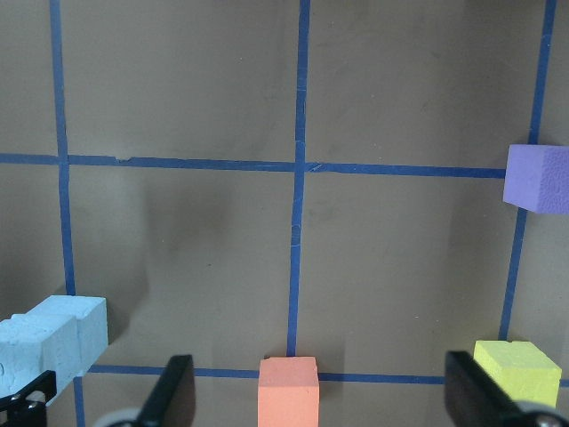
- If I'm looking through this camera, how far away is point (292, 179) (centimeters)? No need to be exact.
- Roughly 43 centimeters
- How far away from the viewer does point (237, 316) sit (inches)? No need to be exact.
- Roughly 18 inches
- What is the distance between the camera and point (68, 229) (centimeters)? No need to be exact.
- Roughly 44 centimeters
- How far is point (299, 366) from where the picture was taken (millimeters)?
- Roughly 450 millimeters
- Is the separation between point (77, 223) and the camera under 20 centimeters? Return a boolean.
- False
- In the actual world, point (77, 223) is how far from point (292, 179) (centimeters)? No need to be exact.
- Roughly 23 centimeters
